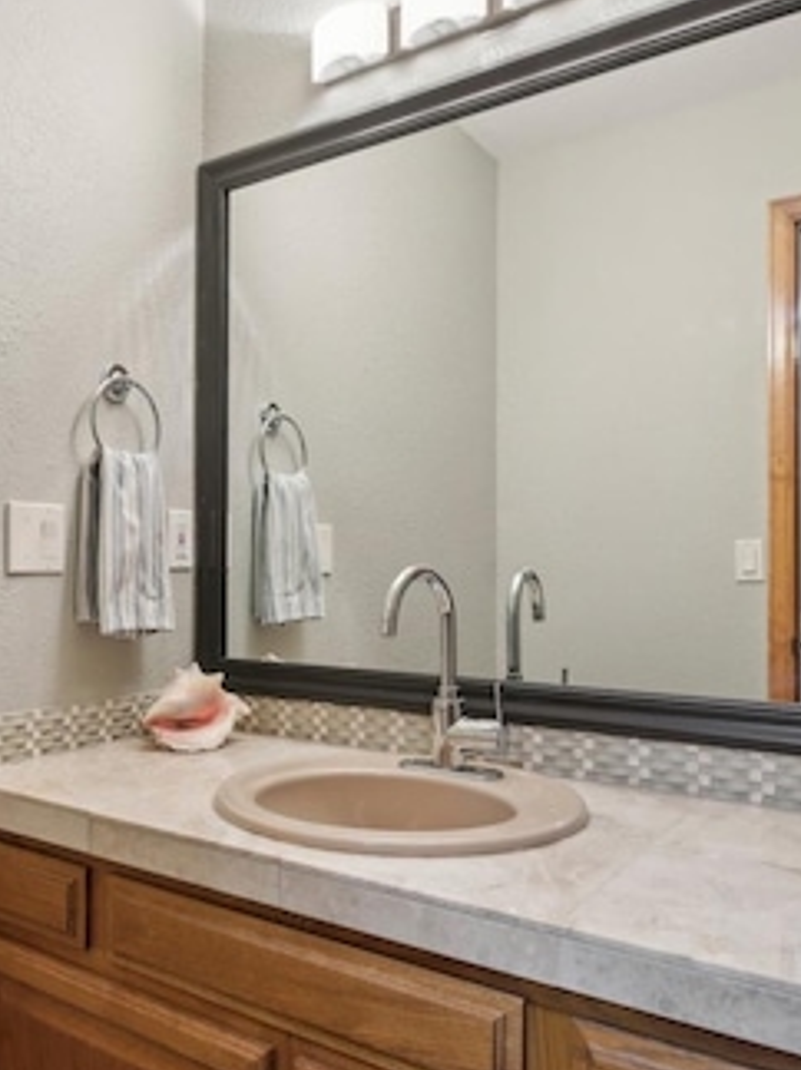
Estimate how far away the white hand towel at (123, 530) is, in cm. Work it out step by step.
Edges: (119, 448), (131, 638)
True size ≈ 32.5 cm
Size in pixels = √((131 − 119)² + (638 − 448)²) = 190 px
Focal length ≈ 900 px
Depth = focal length × true size / size in pixels = 900 × 32.5 / 190 = 153.9 cm
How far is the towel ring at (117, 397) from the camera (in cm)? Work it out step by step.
Edges: (111, 365), (157, 451)
True size ≈ 17.3 cm
Size in pixels = √((157 − 111)² + (451 − 365)²) = 98 px
Depth = focal length × true size / size in pixels = 900 × 17.3 / 98 = 158.9 cm
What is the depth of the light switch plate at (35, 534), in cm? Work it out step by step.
Edges: (33, 501), (33, 577)
True size ≈ 12.4 cm
Size in pixels = 577 − 501 = 76 px
Depth = focal length × true size / size in pixels = 900 × 12.4 / 76 = 146.8 cm
